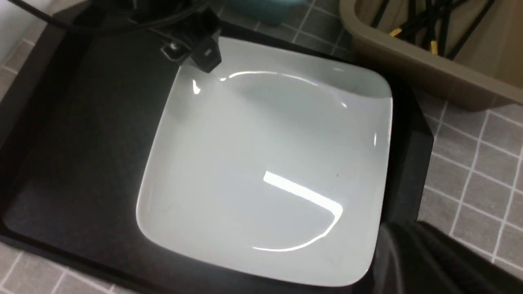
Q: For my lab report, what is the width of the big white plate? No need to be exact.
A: Approx. 0.25 meters.
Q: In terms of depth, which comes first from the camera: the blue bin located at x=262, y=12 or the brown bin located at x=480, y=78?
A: The brown bin.
